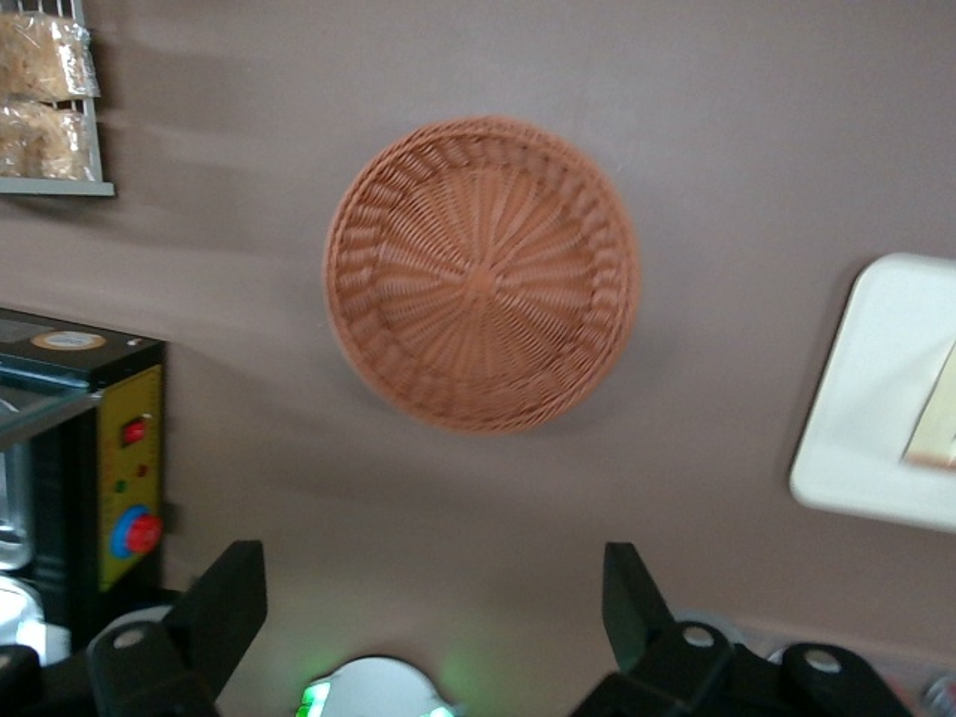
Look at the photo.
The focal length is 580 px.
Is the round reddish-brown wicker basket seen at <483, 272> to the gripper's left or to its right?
right
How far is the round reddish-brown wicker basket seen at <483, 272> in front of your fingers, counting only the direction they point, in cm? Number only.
42.8
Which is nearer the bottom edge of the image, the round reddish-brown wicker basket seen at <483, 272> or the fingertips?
the fingertips
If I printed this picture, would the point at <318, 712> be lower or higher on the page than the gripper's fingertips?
lower
